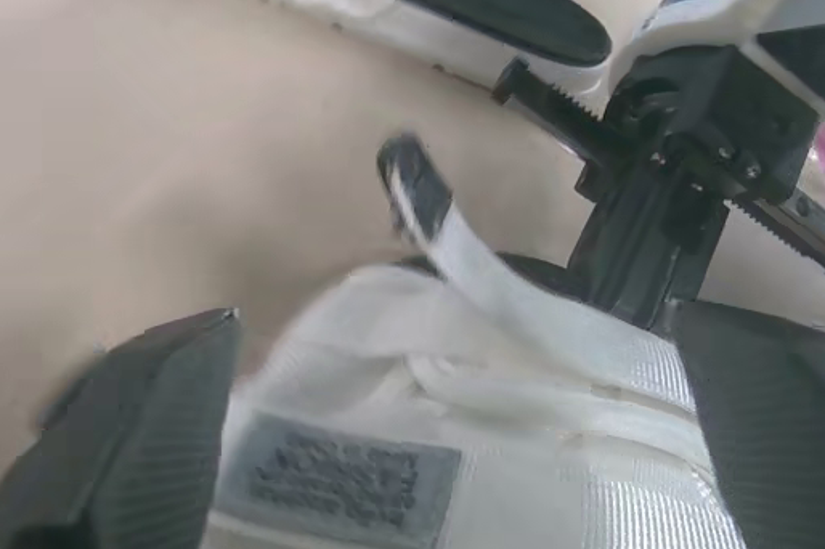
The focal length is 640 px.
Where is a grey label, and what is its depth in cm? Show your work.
Location: (299, 477)
Edge pixels: (233, 462), (447, 505)
Apparent size = sqrt((447 - 233)^2 + (505 - 462)^2) = 218 px
Real size ≈ 3.8 cm
Depth = focal length * real size / apparent size = 640 * 3.8 / 218 = 11.2 cm
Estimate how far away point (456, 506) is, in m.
0.105
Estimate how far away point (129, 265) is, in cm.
17.3
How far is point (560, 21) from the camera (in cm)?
32.0
